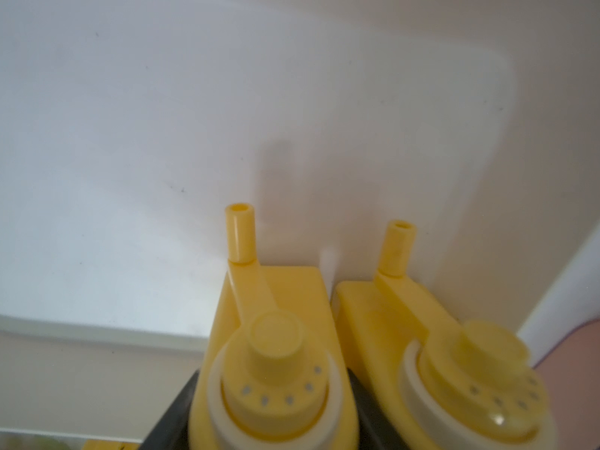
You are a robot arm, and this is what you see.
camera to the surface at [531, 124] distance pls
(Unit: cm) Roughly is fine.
I'd estimate 11 centimetres.

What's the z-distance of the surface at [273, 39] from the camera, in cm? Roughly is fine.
Roughly 9 centimetres from the viewpoint.

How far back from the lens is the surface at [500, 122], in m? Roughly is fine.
Looks like 0.11 metres.

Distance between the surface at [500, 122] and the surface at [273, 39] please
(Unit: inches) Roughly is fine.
They're about 4 inches apart.

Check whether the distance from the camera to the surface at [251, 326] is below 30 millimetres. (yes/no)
No.

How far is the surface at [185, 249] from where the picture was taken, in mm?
119 millimetres from the camera.

